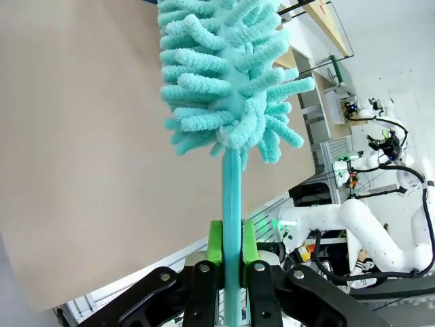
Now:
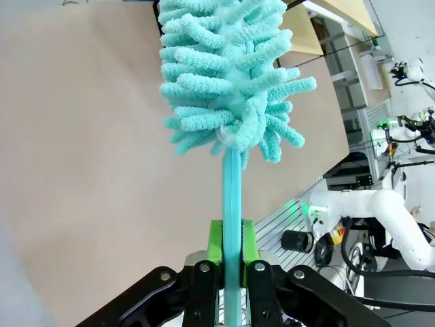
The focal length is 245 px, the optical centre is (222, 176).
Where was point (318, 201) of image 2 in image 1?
[287, 216]
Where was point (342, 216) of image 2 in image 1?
[312, 230]
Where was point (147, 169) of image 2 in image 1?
[142, 145]
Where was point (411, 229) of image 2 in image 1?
[381, 234]
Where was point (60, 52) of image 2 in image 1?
[78, 25]
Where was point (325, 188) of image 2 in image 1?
[293, 206]
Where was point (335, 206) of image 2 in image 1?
[304, 219]
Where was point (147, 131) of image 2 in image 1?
[145, 112]
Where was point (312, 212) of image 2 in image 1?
[282, 226]
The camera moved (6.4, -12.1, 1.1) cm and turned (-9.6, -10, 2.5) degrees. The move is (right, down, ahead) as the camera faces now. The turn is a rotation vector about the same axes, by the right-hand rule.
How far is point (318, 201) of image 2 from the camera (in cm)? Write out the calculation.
In image 1: (287, 216)
Lens distortion: too large to triangulate
Estimated depth ≈ 100.0 cm
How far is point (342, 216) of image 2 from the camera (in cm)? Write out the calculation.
In image 1: (312, 230)
Lens distortion: too large to triangulate
Estimated depth ≈ 95.2 cm
